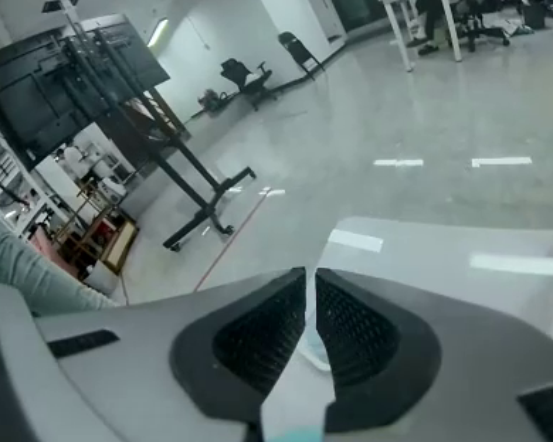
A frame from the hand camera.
### How far apart, point to point, are point <341, 261> and point <155, 24>?
[A] 5.85 meters
[B] 10.52 meters
A

### Where along the depth axis is point <419, 325>, counting from the camera?
[A] 0.18 meters
[B] 0.03 meters
[C] 0.10 meters
[D] 0.06 meters
D

### Give an estimate of the distance between point <118, 203> and point <210, 26>.
[A] 7.31 meters
[B] 0.82 meters
[C] 3.53 meters
[D] 1.70 meters
C

